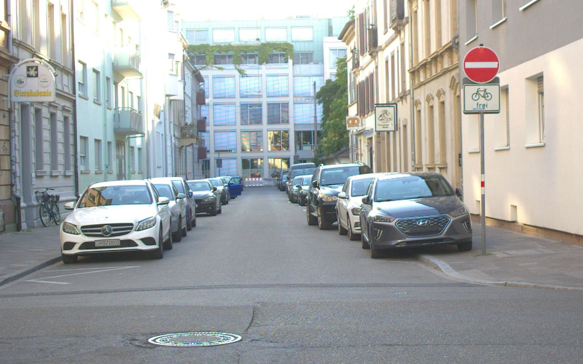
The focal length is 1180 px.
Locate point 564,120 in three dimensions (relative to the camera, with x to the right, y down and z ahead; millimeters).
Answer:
(4885, -1098, 21107)

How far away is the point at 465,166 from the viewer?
33.2m

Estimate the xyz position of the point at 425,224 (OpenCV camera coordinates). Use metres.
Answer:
(2.26, 0.71, 19.94)

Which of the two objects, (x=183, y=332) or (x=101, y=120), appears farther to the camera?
(x=101, y=120)

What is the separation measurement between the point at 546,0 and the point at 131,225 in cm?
925

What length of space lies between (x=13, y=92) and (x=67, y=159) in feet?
26.7

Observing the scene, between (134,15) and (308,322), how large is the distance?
46.1m

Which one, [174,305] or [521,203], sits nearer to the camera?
[174,305]

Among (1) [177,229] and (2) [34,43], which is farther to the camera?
(2) [34,43]

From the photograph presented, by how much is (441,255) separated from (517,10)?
797cm

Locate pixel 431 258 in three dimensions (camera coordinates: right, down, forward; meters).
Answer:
(2.37, 1.29, 20.00)

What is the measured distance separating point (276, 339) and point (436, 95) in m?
29.5

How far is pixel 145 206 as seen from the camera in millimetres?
21942

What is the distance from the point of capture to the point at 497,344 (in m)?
9.61

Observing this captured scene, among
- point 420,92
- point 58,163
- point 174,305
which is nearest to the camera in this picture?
point 174,305

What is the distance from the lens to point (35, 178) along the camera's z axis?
32998mm

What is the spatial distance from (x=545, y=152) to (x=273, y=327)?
12859mm

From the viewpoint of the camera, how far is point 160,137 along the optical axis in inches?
2623

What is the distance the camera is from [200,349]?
9415 millimetres

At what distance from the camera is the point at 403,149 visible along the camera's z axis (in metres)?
49.2

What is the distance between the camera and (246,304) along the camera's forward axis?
13138 mm

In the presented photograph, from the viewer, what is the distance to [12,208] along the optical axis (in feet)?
96.1

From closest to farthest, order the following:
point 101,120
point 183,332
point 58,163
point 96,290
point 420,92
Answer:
point 183,332 < point 96,290 < point 58,163 < point 420,92 < point 101,120
